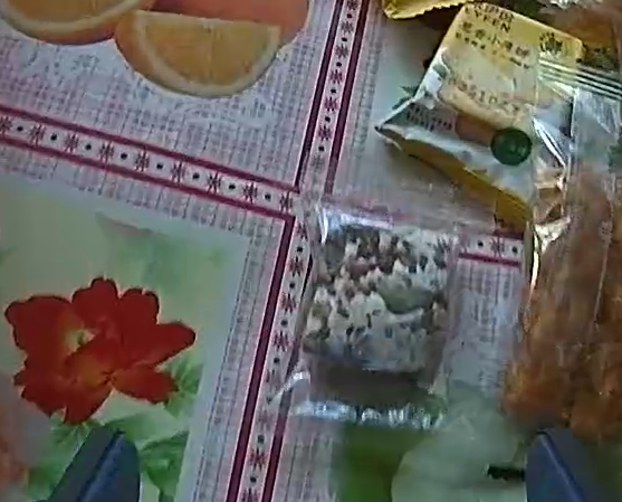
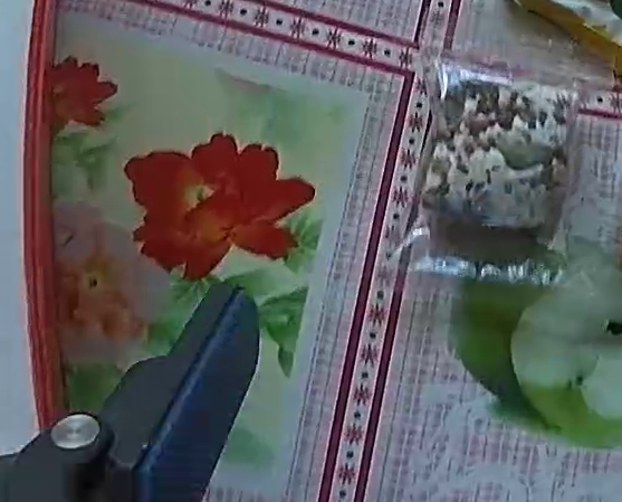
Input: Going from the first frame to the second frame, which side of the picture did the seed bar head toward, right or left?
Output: right
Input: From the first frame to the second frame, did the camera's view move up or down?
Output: down
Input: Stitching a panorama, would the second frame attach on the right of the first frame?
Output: no
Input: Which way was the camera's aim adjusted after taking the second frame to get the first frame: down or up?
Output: up
